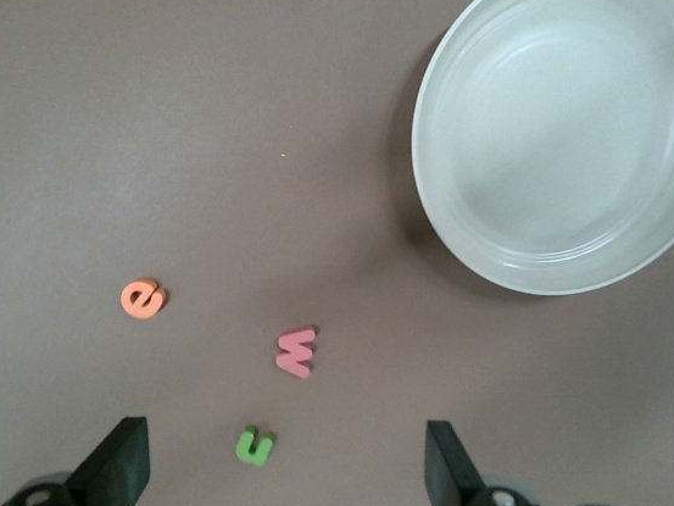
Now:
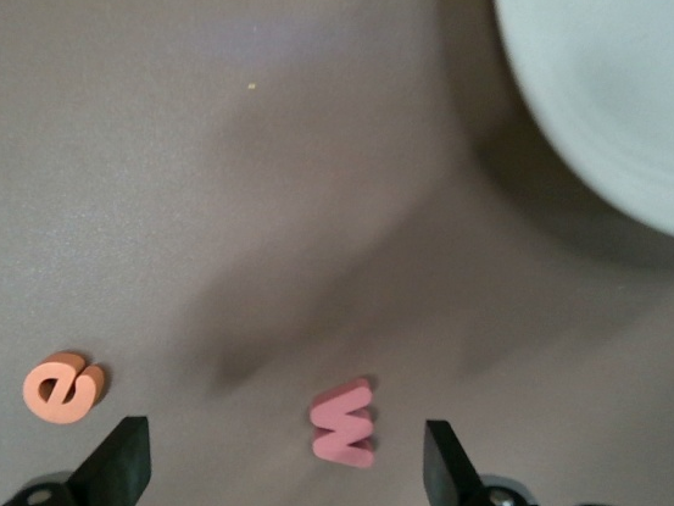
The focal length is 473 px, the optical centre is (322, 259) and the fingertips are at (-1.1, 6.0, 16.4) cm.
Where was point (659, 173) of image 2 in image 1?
[491, 244]
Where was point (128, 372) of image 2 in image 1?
[180, 296]
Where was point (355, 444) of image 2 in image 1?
[300, 362]
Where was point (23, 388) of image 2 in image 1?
[121, 294]
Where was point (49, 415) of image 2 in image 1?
[133, 312]
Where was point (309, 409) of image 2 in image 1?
[278, 336]
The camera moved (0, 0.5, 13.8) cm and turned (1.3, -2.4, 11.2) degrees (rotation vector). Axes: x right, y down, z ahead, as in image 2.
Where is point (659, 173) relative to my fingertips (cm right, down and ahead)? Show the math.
In image 1: (491, 244)
Lens distortion: small
With the camera's turn undone = (491, 244) rotated by (-1.3, 2.4, -11.2) degrees = (508, 220)
Parallax in x = 508 - 659 = -151 px
Pixels from centre = 508 - 322 = 186 px
Depth = (focal length * move right - pixels from centre * move ahead) / parallax = (473 * 0 - 186 * 13.8) / (-151) = (0 - 2566.8) / (-151) = -2566.8 / (-151) = 17.0 cm
Right of the camera ≈ 12.3 cm
Down from the camera ≈ -3.1 cm
Offset = (right, down, depth) - fingertips = (12.3, -3.1, 17.0) - (-1.1, 6.0, 16.4) = (13.4, -9.1, 0.6) cm
Would the fingertips close on that exact spot? no
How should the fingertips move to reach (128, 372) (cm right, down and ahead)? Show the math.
In image 1: (180, 296)
Lens distortion: small
With the camera's turn undone = (180, 296) rotated by (-1.3, 2.4, -11.2) degrees = (212, 331)
Parallax in x = 212 - 128 = 84 px
Pixels from centre = 212 - 322 = -110 px
Depth = (focal length * move right - pixels from centre * move ahead) / parallax = (473 * 0 - (-110) * 13.8) / 84 = (0 - (-1518)) / 84 = 1518 / 84 = 18.1 cm
Right of the camera = (x - centre x) * depth / focal length = (128 - 322) * 18.1 / 473 = -7.4 cm
Down from the camera = (y - centre y) * depth / focal length = (372 - 259) * 18.1 / 473 = 4.3 cm
Offset = (right, down, depth) - fingertips = (-7.4, 4.3, 18.1) - (-1.1, 6.0, 16.4) = (-6.3, -1.7, 1.7) cm
Would the fingertips close on that exact spot? no
